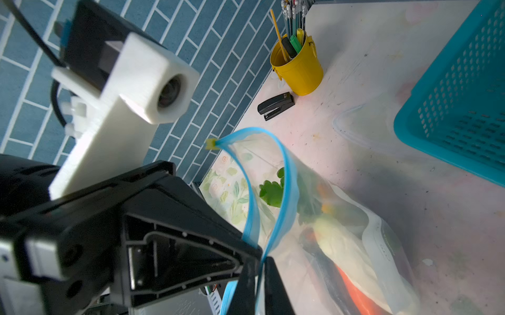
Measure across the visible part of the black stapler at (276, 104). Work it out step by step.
True size ~ 10.2 cm
Edge pixels: (260, 114), (292, 96)
Apparent size = sqrt((292 - 260)**2 + (114 - 96)**2) = 37 px
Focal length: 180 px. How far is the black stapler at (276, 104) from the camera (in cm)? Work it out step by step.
Distance from the camera = focal length * true size / apparent size = 180 * 10.2 / 37 = 49.6 cm
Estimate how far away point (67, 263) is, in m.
0.07
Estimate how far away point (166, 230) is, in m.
0.10
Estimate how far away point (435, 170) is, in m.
0.29
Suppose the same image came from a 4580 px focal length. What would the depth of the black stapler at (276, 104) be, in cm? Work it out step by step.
Distance from the camera = focal length * true size / apparent size = 4580 * 10.2 / 37 = 1262.6 cm
